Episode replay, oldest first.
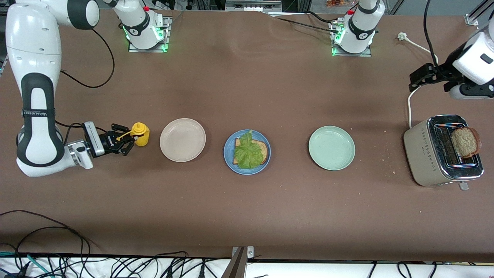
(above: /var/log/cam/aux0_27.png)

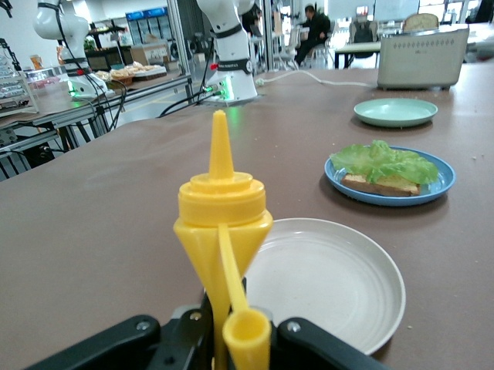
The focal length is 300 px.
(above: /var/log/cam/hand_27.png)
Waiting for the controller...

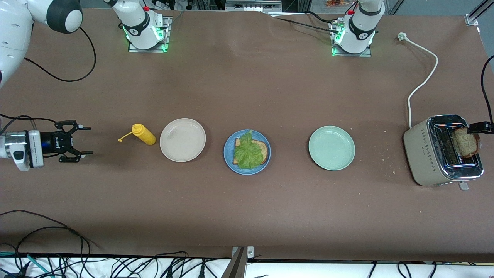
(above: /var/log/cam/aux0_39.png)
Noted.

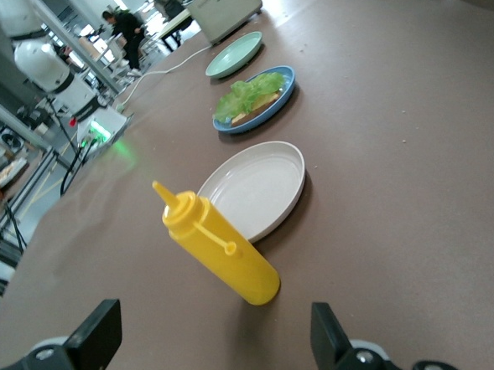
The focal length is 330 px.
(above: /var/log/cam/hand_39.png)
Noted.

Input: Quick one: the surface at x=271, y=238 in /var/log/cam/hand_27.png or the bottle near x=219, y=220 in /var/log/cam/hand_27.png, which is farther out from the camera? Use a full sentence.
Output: Between the bottle near x=219, y=220 in /var/log/cam/hand_27.png and the surface at x=271, y=238 in /var/log/cam/hand_27.png, the one lying at greater depth is the surface at x=271, y=238 in /var/log/cam/hand_27.png.
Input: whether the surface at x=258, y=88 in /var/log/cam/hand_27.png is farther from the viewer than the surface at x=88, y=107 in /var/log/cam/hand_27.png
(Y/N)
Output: N
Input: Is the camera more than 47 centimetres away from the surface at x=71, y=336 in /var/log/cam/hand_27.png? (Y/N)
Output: N
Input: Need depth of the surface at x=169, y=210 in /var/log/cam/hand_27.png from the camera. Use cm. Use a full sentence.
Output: The scene depth at the surface at x=169, y=210 in /var/log/cam/hand_27.png is 49.3 centimetres.
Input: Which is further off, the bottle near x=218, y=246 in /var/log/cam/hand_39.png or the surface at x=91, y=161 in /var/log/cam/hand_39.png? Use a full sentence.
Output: In terms of distance to the camera, between the bottle near x=218, y=246 in /var/log/cam/hand_39.png and the surface at x=91, y=161 in /var/log/cam/hand_39.png the larger belongs to the surface at x=91, y=161 in /var/log/cam/hand_39.png.
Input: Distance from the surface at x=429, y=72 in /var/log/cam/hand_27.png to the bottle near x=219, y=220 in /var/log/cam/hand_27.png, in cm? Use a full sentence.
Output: The segment joining the bottle near x=219, y=220 in /var/log/cam/hand_27.png and the surface at x=429, y=72 in /var/log/cam/hand_27.png has a length of 115.3 centimetres.
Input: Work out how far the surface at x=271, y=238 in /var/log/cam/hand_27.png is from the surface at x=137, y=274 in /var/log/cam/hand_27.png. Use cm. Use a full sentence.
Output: The surface at x=137, y=274 in /var/log/cam/hand_27.png lies at a distance from the surface at x=271, y=238 in /var/log/cam/hand_27.png of about 17.3 centimetres.
